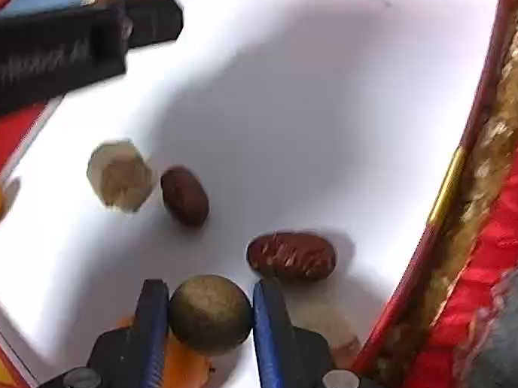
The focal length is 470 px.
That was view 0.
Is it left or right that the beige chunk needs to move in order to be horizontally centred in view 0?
right
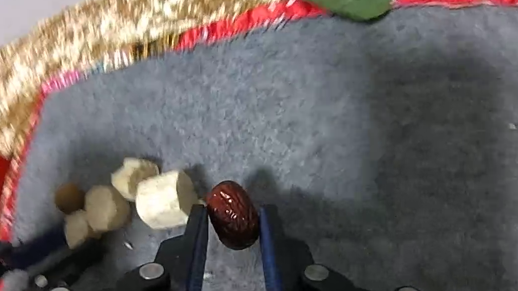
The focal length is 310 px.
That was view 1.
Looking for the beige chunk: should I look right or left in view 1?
left
